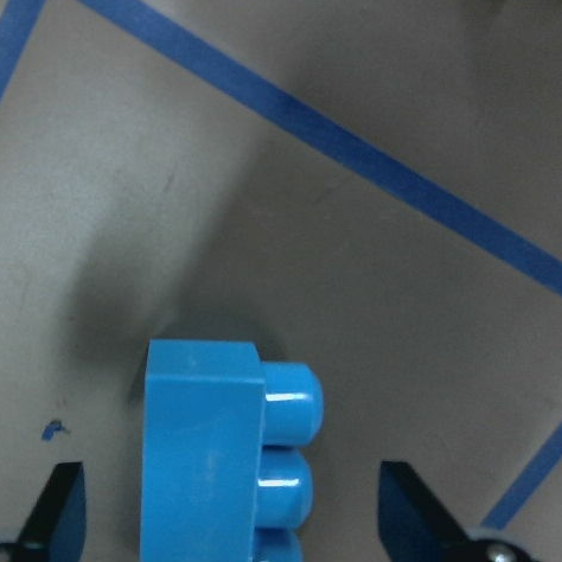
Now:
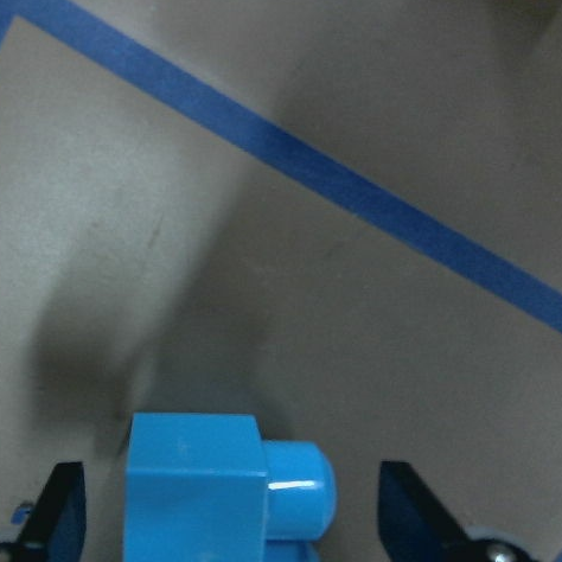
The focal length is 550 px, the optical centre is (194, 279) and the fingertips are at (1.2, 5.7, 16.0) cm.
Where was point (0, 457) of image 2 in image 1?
[33, 379]
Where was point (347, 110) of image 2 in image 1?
[335, 72]
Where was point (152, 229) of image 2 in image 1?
[167, 175]
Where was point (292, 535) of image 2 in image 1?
[285, 439]
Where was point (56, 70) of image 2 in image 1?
[87, 34]
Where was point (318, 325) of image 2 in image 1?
[309, 261]
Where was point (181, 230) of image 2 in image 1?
[193, 177]
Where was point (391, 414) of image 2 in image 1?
[372, 343]
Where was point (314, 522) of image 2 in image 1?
[304, 427]
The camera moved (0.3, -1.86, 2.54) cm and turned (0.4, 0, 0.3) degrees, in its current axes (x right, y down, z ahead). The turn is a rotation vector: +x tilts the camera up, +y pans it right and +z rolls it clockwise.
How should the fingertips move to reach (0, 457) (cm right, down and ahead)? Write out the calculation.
Same point in image 1: (33, 379)
Lens distortion: small
Without the rotation = (33, 379) rotated by (-0.4, 0, -0.3) degrees = (33, 384)
Parallax in y = 384 − 457 = -73 px
Pixels from centre = 384 − 279 = 105 px
Depth = (focal length × move down − pixels from centre × move ahead) ÷ parallax = (550 × (-1.86) − 105 × 2.54) ÷ (-73) = (-1023 − 266.7) ÷ (-73) = -1289.7 ÷ (-73) = 17.7 cm
Right of the camera = (x − centre x) × depth ÷ focal length = (0 − 194) × 17.7 ÷ 550 = -6.2 cm
Down from the camera = (y − centre y) × depth ÷ focal length = (457 − 279) × 17.7 ÷ 550 = 5.7 cm
From the fingertips = (right, down, depth) − fingertips = (-6.2, 5.7, 17.7) − (1.2, 5.7, 16.0) = (-7.4, 0.0, 1.7) cm
Between the fingers? no
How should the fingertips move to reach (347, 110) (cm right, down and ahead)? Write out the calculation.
Same point in image 1: (335, 72)
Lens distortion: small
Without the rotation = (335, 72) rotated by (-0.4, 0, -0.3) degrees = (334, 76)
Parallax in y = 76 − 110 = -34 px
Pixels from centre = 76 − 279 = -203 px
Depth = (focal length × move down − pixels from centre × move ahead) ÷ parallax = (550 × (-1.86) − (-203) × 2.54) ÷ (-34) = (-1023 − (-515.62)) ÷ (-34) = -507.38 ÷ (-34) = 14.9 cm
Right of the camera = (x − centre x) × depth ÷ focal length = (347 − 194) × 14.9 ÷ 550 = 4.1 cm
Down from the camera = (y − centre y) × depth ÷ focal length = (110 − 279) × 14.9 ÷ 550 = -4.6 cm
From the fingertips = (right, down, depth) − fingertips = (4.1, -4.6, 14.9) − (1.2, 5.7, 16.0) = (2.9, -10.3, -1.1) cm
Between the fingers? no
